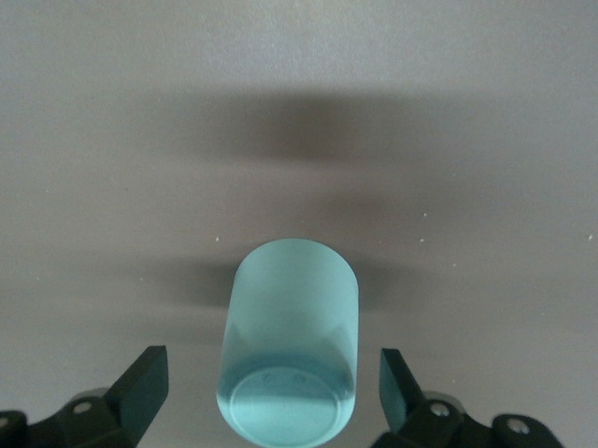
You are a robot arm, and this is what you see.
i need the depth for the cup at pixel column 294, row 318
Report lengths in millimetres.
151 mm
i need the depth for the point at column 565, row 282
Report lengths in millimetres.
206 mm
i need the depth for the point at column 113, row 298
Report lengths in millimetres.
231 mm
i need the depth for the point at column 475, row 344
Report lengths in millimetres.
226 mm
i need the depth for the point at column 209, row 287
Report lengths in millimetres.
223 mm
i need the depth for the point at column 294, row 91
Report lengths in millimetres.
177 mm
